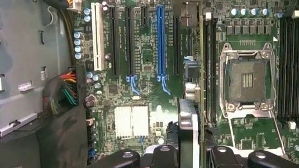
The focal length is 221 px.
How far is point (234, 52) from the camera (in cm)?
29.5
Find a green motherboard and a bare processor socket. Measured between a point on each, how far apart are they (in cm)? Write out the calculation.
Green motherboard: pixel (145, 39), depth ≈ 29.3 cm
Bare processor socket: pixel (246, 76), depth ≈ 29.9 cm
Gap in the image plane ≈ 14.4 cm
Depth gap = 29.9 − 29.3 = 0.6 cm
Straight-line distance = √(gap in the image plane² + depth gap²) = √(14.4² + 0.6²) = 14.4 cm
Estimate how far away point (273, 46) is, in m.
0.30
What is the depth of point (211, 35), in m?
0.29
